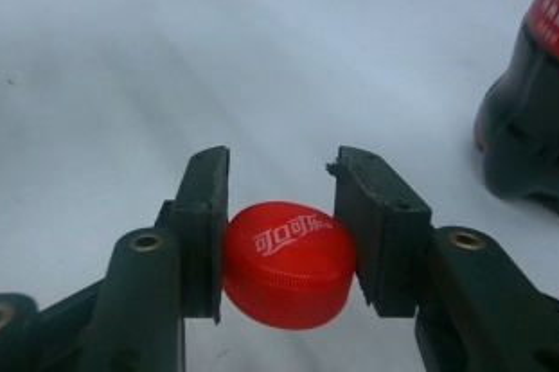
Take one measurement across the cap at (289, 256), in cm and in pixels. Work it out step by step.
Physical size ≈ 2.7 cm
Edge pixels: (289, 202), (289, 329)
Size in the image = 329 - 202 = 127 px
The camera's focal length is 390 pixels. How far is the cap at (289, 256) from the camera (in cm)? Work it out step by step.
Depth = focal length × physical size / size in the image = 390 × 2.7 / 127 = 8.3 cm
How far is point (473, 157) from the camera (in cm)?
17.2
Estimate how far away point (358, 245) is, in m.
0.087
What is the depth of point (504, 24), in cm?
24.0
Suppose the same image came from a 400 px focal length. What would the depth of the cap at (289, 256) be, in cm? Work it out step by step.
Depth = focal length × physical size / size in the image = 400 × 2.7 / 127 = 8.5 cm
